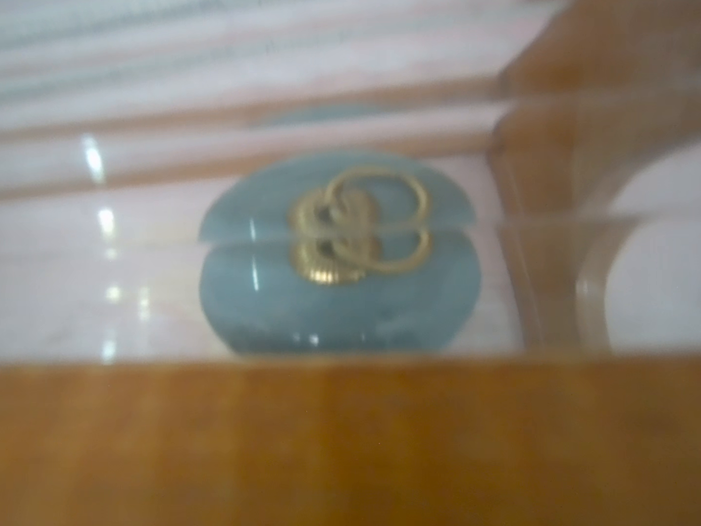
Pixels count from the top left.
| farther from camera (the point at [208, 49] vs the point at [476, 520]) | the point at [208, 49] |
| the point at [194, 14] depth value | 24.2 cm |
| depth to the point at [5, 92] | 22.5 cm |
| point-to-point distance the point at [18, 178]–the point at [194, 14] | 17.2 cm |
| the point at [476, 520] distance from the point at [209, 77] | 26.4 cm |
| the point at [339, 98] z-depth | 21.5 cm |
| distance the point at [339, 98] to the point at [208, 49] | 11.0 cm |
| depth reading for the point at [209, 77] | 22.4 cm |
